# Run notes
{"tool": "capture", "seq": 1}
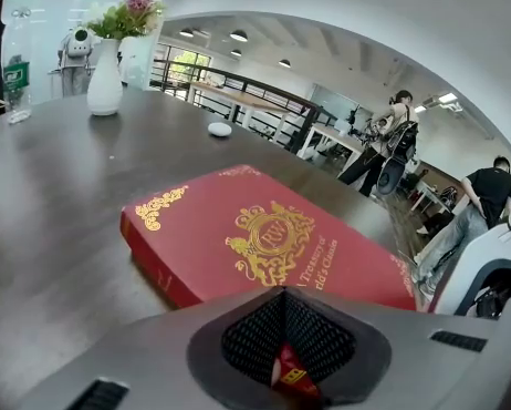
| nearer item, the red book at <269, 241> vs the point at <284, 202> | the red book at <269, 241> |
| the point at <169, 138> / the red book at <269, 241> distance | 0.34 meters |
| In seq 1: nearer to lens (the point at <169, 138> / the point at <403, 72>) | the point at <169, 138> |
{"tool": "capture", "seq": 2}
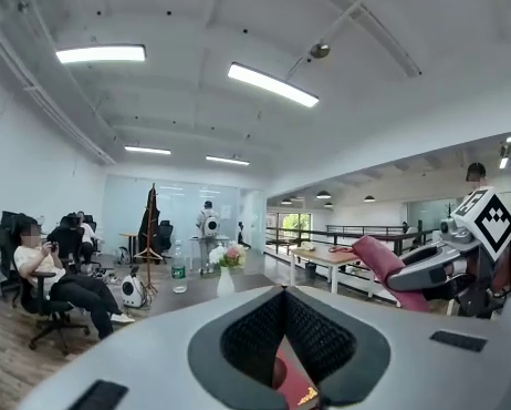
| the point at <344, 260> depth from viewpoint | 1.78 meters |
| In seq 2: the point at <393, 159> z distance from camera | 1.92 meters |
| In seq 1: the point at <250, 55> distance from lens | 4.24 meters |
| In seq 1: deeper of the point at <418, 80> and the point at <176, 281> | the point at <418, 80> |
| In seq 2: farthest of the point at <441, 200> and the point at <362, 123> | the point at <441, 200> |
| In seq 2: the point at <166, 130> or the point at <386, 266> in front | the point at <386, 266> |
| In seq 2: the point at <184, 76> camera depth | 2.48 meters |
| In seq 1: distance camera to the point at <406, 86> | 3.09 meters |
